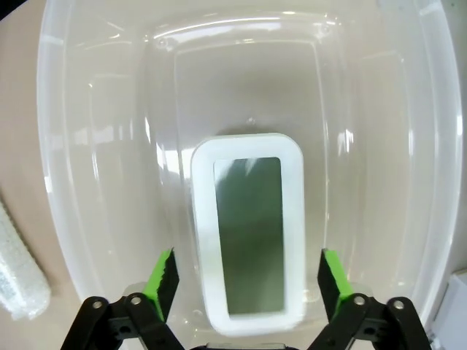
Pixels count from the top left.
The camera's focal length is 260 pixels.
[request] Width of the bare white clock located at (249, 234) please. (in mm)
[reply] 70 mm.
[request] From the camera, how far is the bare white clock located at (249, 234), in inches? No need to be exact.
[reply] 7 in.
